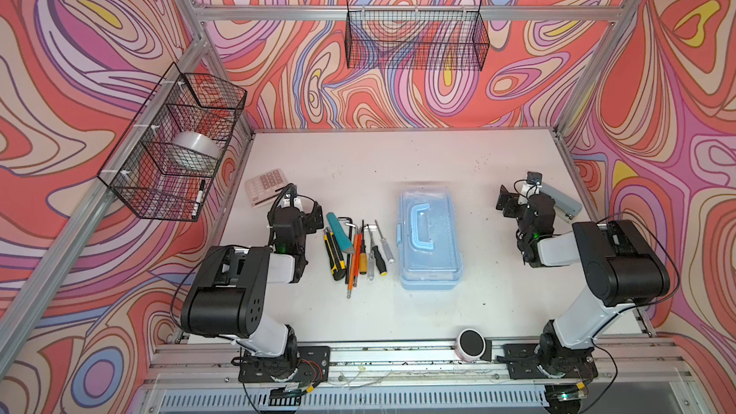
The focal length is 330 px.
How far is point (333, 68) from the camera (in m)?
1.095
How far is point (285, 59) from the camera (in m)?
1.059
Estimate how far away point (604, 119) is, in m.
1.043
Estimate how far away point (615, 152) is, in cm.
97.7
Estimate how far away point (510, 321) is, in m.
0.820
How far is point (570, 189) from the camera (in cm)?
107.7
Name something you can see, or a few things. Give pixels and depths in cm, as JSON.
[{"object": "white tape roll", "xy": [197, 154], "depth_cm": 71.3}]
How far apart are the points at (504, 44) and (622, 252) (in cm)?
71.3
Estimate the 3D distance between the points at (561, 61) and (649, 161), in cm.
41.3
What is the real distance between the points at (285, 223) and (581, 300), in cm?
59.8
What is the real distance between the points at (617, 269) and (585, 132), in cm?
77.6
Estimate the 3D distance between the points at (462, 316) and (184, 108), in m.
0.834
